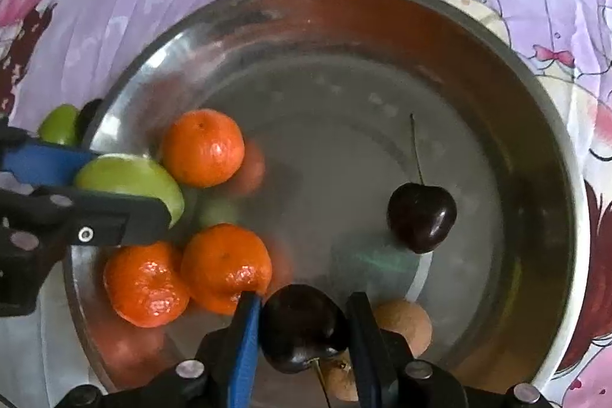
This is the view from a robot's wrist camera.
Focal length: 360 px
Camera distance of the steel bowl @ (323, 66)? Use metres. approximately 0.171 m
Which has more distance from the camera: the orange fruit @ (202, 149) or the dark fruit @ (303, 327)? the orange fruit
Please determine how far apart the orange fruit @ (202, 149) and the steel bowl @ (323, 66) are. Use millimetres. approximately 74 mm
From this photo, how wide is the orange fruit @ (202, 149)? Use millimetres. approximately 36 mm
